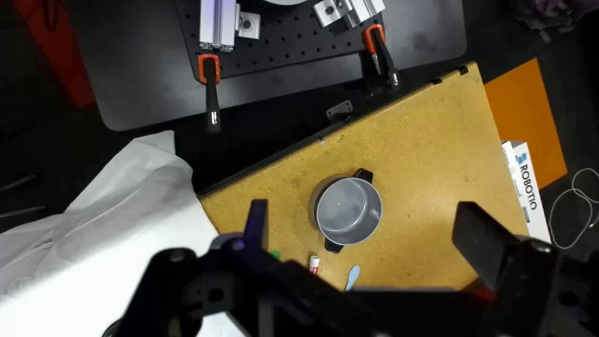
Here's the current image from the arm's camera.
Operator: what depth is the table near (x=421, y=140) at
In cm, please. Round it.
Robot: I'd say 69 cm.
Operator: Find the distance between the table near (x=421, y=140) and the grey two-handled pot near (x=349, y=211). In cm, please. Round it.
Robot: Around 20 cm.
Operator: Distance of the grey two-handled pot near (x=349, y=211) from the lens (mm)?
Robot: About 667 mm.
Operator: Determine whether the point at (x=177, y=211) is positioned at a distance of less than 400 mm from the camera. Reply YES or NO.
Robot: NO
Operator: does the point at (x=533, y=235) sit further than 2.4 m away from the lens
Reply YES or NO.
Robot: NO
